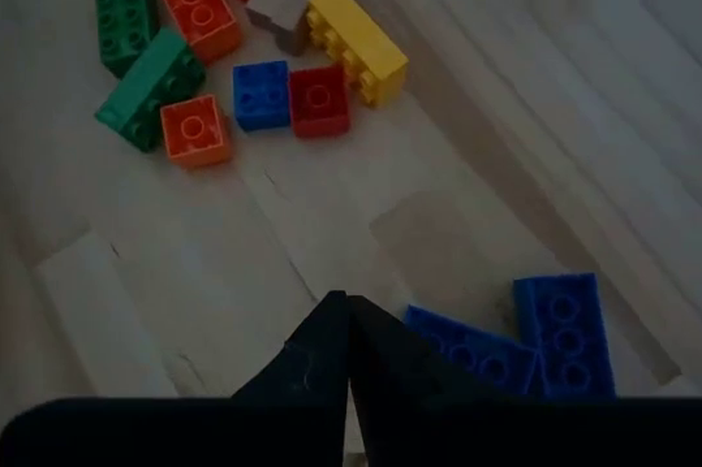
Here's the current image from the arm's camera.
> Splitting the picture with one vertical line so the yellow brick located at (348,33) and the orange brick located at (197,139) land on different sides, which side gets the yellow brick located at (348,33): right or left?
right
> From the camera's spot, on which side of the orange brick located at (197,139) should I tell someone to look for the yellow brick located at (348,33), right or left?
right
